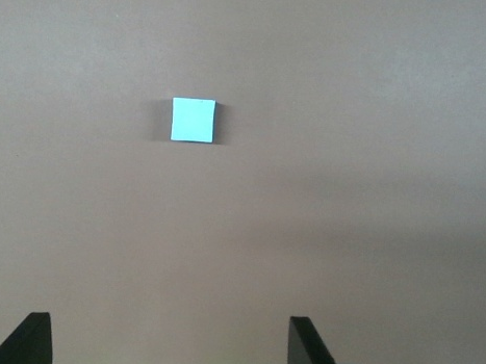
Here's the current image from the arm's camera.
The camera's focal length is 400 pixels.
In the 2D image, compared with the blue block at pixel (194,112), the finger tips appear lower.
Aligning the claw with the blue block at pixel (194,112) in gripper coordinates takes 0.7 centimeters to the right and 13.1 centimeters up.
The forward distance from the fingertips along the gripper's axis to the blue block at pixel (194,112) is 41.2 centimeters.
